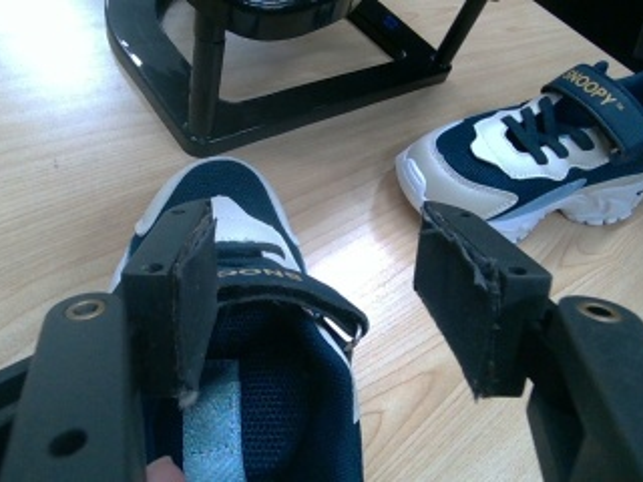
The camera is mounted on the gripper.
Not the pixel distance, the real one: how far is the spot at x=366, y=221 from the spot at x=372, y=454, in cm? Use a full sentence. In the real scene, the spot at x=366, y=221 and the spot at x=372, y=454 are separated by 13.8 centimetres, point to point.
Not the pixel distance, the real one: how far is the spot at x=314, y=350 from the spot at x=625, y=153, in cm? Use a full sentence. In the real scene, the spot at x=314, y=350 and the spot at x=625, y=153 are separated by 26.0 centimetres, point to point.
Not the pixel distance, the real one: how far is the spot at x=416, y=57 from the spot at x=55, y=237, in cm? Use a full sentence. In the real scene, the spot at x=416, y=57 and the spot at x=55, y=237 are separated by 33.1 centimetres, point to point.
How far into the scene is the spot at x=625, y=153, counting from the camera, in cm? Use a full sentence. From where the picture was taken, the spot at x=625, y=153 is about 28.4 centimetres away.
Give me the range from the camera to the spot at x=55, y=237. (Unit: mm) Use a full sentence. Measured from the camera, the spot at x=55, y=237 is 214 millimetres away.
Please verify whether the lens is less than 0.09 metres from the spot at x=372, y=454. No
